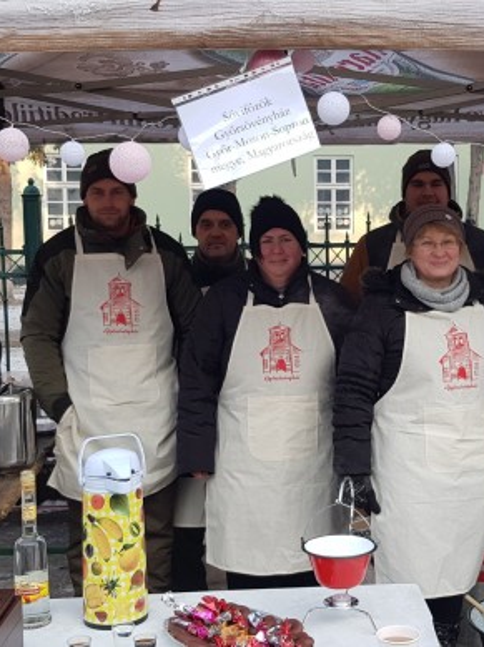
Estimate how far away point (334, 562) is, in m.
1.978
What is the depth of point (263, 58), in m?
2.424
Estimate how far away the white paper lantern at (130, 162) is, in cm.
264.8
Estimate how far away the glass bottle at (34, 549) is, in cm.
206.1
